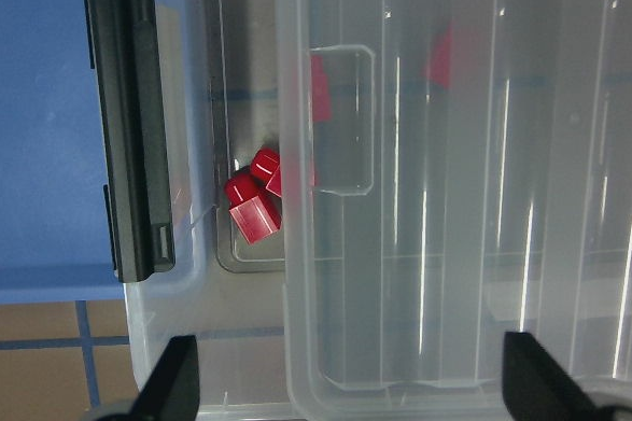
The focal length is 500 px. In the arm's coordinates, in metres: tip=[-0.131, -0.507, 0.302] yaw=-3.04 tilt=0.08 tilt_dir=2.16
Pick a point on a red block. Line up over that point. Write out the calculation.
Red block: pixel (256, 216)
Spot straight below the gripper: (311, 167)
Error right in the picture ≈ -0.050 m
Error up in the picture ≈ -0.036 m
Picture right, in the arm's axes = (cos(yaw), sin(yaw)) = (cos(-3.04), sin(-3.04)) = (-0.995, -0.101)
Picture up, in the arm's axes = (-sin(yaw), cos(yaw)) = (0.101, -0.995)
Move = error right × picture right + error up × picture up = -0.050 × (-0.995, -0.101) + (-0.036) × (0.101, -0.995) = (0.046, 0.041) m
New position = tip + move = (-0.131, -0.507) + (0.046, 0.041) = (-0.085, -0.466) m
Length of the move = √(0.046² + 0.041²) = 0.062 m
Lined up already (within 0.02 m)? 0.062 ≥ 0.02, so no
